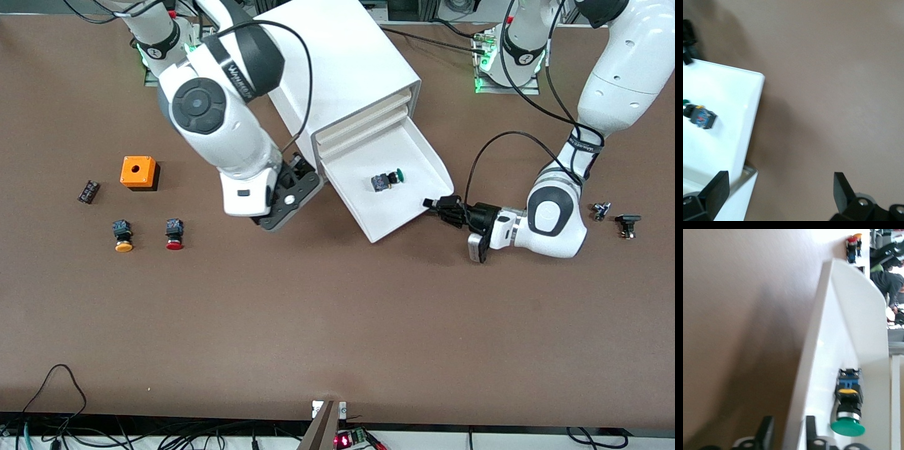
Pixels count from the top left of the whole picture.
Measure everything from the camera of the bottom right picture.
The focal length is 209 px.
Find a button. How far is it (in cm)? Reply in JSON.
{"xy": [848, 401], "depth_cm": 26.5}
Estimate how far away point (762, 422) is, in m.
0.149
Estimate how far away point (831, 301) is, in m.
0.284
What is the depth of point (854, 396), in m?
0.264
